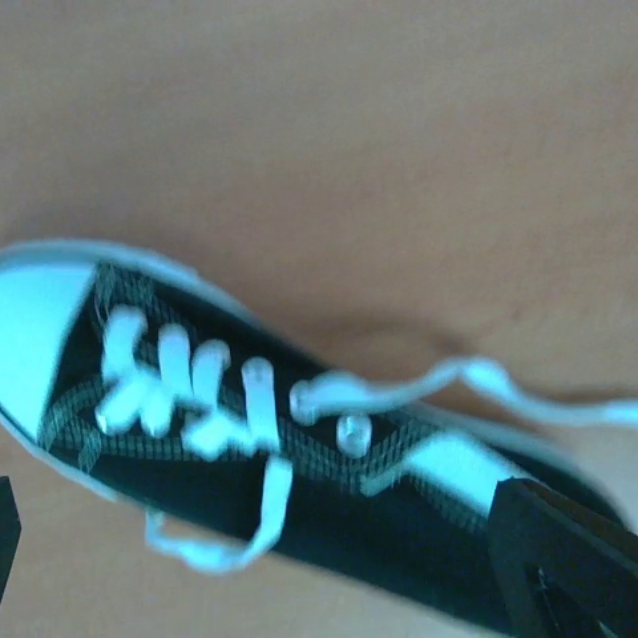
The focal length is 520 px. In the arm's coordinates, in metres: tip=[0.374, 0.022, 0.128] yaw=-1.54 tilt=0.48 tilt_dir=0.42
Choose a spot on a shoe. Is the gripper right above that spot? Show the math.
Shoe: pixel (134, 378)
Where the gripper would land: (291, 442)
Gap right in the picture ≈ -0.052 m
Gap up in the picture ≈ 0.018 m
Picture right, in the arm's axes = (cos(yaw), sin(yaw)) = (cos(-1.54), sin(-1.54)) = (0.031, -1.000)
Picture up, in the arm's axes = (-sin(yaw), cos(yaw)) = (1.000, 0.031)
Move = gap right * picture right + gap up * picture up = -0.052 * (0.031, -1.000) + 0.018 * (1.000, 0.031) = (0.016, 0.053) m
Target = tip + move = (0.374, 0.022) + (0.016, 0.053) = (0.390, 0.075) m
Distance to move = sqrt(0.016^2 + 0.053^2) = 0.055 m
Lined up (within 0.02 m)? 0.055 >= 0.02, so no
